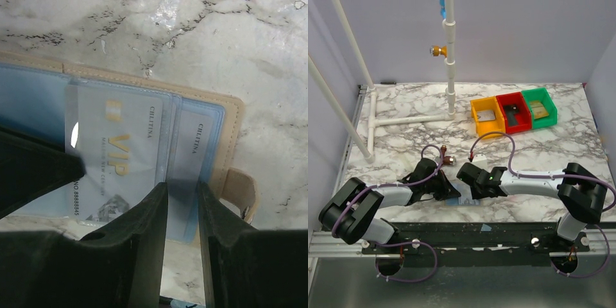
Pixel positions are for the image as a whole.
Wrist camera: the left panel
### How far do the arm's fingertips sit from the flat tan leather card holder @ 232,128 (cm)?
4.6

